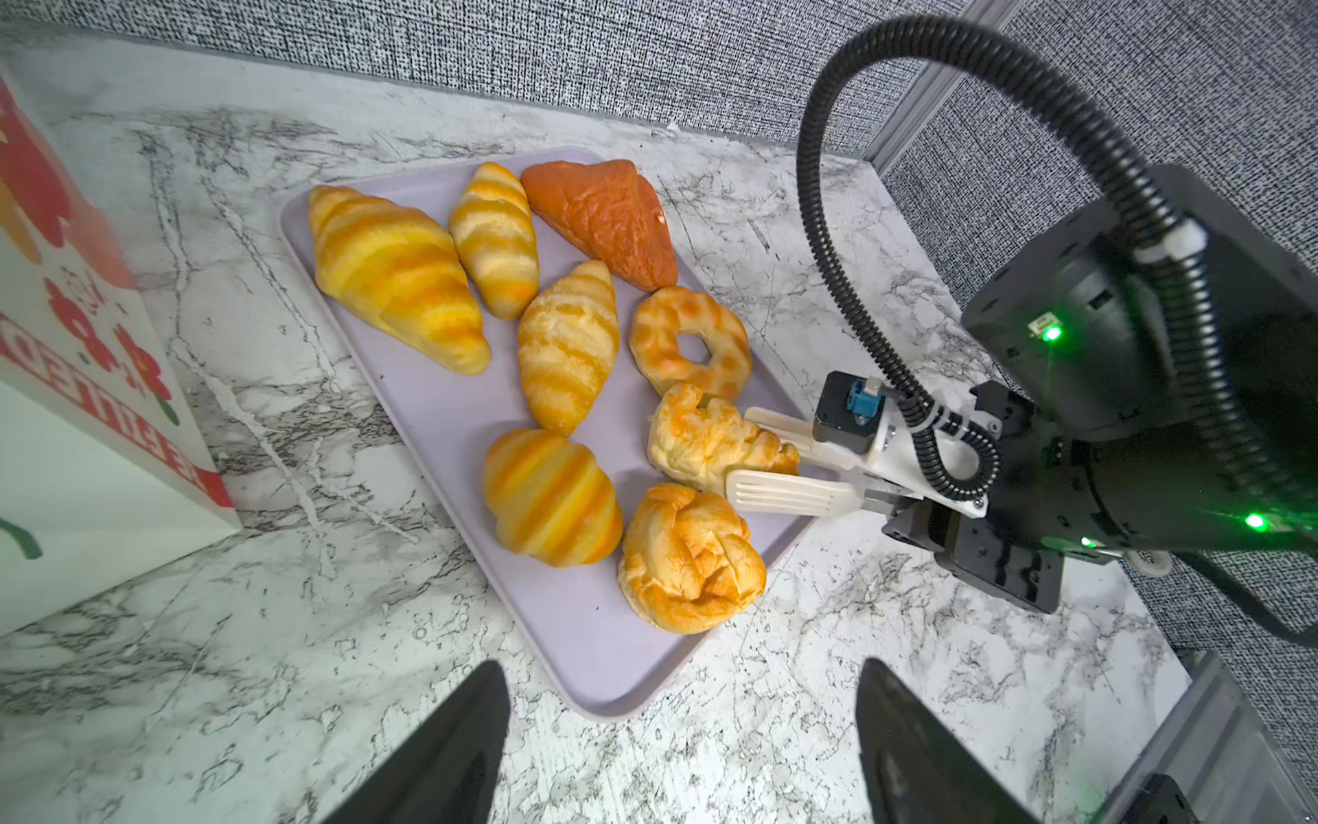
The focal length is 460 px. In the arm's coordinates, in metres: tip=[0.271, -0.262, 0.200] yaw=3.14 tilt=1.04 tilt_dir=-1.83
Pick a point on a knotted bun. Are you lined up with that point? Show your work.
Knotted bun: at (712, 441)
Where the gripper would land if lowered vertically: (535, 700)
Offset right in the picture ≈ 0.090 m
Offset up in the picture ≈ 0.141 m
Picture right, in the arm's axes = (cos(yaw), sin(yaw)) = (cos(3.14), sin(3.14)) = (-1.000, 0.002)
Picture up, in the arm's axes = (-sin(yaw), cos(yaw)) = (-0.002, -1.000)
Move = offset right * picture right + offset up * picture up = 0.090 * (-1.000, 0.002) + 0.141 * (-0.002, -1.000) = (-0.090, -0.141) m
New position = tip + move = (0.271, -0.262) + (-0.090, -0.141) = (0.181, -0.403) m
Distance to move = sqrt((-0.090)^2 + (-0.141)^2) = 0.167 m
Lined up (within 0.02 m)? 0.167 >= 0.02, so no
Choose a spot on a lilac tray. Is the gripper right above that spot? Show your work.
Lilac tray: at (570, 643)
Where the gripper would land if lowered vertically: (535, 700)
Offset right in the picture ≈ 0.016 m
Offset up in the picture ≈ 0.027 m
Picture right, in the arm's axes = (cos(yaw), sin(yaw)) = (cos(3.14), sin(3.14)) = (-1.000, 0.002)
Picture up, in the arm's axes = (-sin(yaw), cos(yaw)) = (-0.002, -1.000)
Move = offset right * picture right + offset up * picture up = 0.016 * (-1.000, 0.002) + 0.027 * (-0.002, -1.000) = (-0.016, -0.027) m
New position = tip + move = (0.271, -0.262) + (-0.016, -0.027) = (0.255, -0.289) m
Distance to move = sqrt((-0.016)^2 + (-0.027)^2) = 0.031 m
Lined up (within 0.02 m)? 0.031 >= 0.02, so no
